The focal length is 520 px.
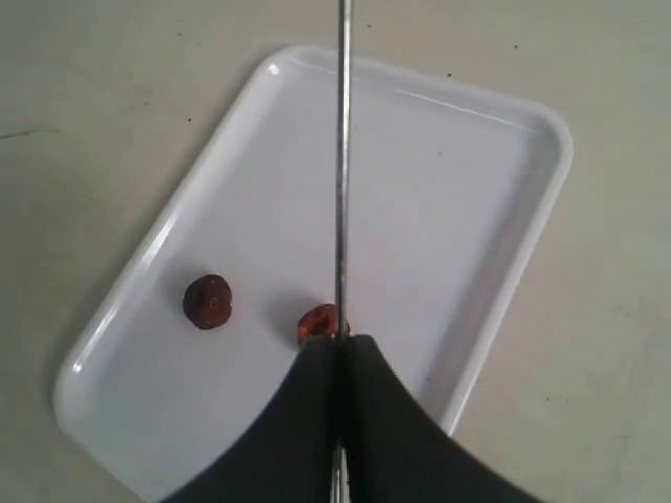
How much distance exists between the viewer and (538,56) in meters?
0.291

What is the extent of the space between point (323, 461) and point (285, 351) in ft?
0.635

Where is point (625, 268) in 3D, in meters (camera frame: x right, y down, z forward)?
(0.132, 0.017, 0.236)

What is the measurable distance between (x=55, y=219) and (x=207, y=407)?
0.548ft

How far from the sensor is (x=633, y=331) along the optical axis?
0.226 m

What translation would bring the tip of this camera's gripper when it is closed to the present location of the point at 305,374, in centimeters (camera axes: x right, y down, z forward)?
(-0.7, -0.7, -2.4)

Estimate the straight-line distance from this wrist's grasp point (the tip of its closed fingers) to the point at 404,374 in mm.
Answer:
130

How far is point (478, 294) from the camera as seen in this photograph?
0.807ft

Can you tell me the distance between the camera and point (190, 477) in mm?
249

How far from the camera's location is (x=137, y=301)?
0.954 feet

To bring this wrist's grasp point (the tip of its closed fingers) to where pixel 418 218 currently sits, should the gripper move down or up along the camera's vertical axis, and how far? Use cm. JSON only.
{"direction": "up", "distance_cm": 4.1}

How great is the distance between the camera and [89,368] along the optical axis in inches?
11.05

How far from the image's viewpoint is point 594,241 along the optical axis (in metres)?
0.244

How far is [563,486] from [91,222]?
0.291 m

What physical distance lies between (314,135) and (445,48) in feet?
0.307

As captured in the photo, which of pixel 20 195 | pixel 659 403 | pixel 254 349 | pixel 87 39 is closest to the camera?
pixel 659 403

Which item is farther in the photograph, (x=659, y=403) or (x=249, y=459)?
(x=659, y=403)

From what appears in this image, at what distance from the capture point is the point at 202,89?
344 millimetres

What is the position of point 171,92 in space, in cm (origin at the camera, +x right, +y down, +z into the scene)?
(-11.0, -9.4, 35.0)

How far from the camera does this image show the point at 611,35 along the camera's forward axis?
11.20 inches

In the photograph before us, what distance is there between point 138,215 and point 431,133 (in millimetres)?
182

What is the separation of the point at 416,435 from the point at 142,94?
0.338 m

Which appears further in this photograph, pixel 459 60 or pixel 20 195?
pixel 20 195

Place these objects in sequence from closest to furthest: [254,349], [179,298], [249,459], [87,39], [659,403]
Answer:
[249,459] < [659,403] < [254,349] < [179,298] < [87,39]

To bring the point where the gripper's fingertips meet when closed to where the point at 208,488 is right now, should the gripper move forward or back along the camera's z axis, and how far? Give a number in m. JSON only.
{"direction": "back", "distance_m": 0.057}

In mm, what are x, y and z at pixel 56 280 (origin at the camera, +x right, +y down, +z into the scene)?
(-168, 29, 315)

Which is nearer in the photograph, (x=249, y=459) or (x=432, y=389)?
(x=249, y=459)
